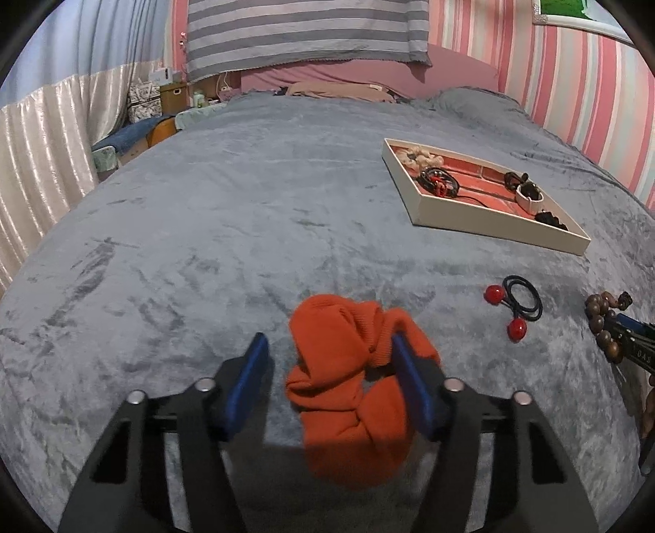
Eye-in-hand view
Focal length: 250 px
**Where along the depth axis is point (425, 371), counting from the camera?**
Approximately 0.082 m.

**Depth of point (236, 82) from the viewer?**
Approximately 1.378 m.

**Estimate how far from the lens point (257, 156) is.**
Approximately 0.389 m.

